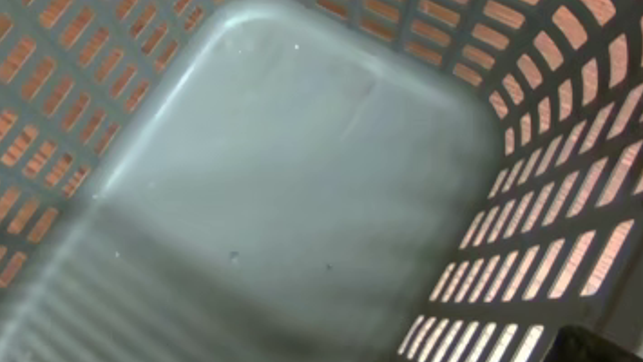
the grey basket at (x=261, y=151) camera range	35.3 cm.
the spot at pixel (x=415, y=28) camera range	33.4 cm.
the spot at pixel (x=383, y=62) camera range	36.4 cm.
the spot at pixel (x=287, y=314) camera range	33.1 cm.
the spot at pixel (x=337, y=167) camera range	35.1 cm.
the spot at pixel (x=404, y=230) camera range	34.3 cm.
